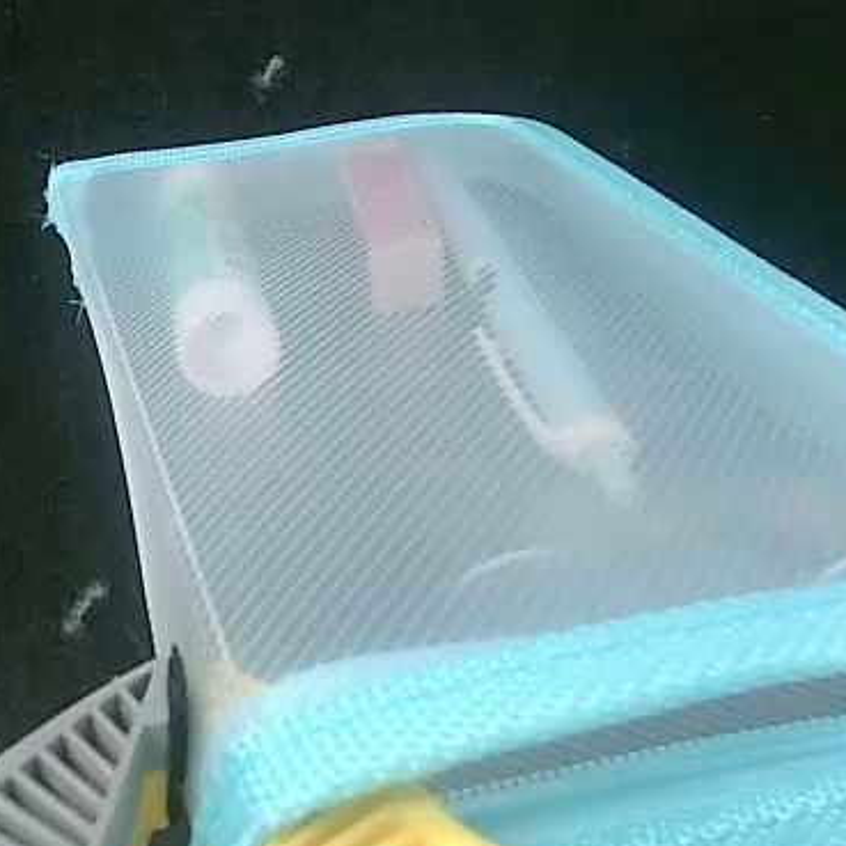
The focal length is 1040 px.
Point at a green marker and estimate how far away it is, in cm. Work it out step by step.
Location: (216, 322)
Edges: (173, 286), (252, 277)
Apparent span = √((252 − 173)² + (286 − 277)²) = 80 px
Physical span ≈ 1.8 cm
Depth = focal length × physical span ÷ apparent span = 1040 × 1.8 ÷ 80 = 23.4 cm
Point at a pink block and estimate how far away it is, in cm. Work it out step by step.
Location: (388, 230)
Edges: (361, 234), (430, 218)
Apparent span = √((430 − 361)² + (234 − 218)²) = 71 px
Physical span ≈ 1.8 cm
Depth = focal length × physical span ÷ apparent span = 1040 × 1.8 ÷ 71 = 26.4 cm
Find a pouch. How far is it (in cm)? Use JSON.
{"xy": [500, 459], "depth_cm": 20.0}
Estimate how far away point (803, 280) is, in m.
0.29
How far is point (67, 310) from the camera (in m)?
0.28
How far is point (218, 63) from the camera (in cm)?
28.7
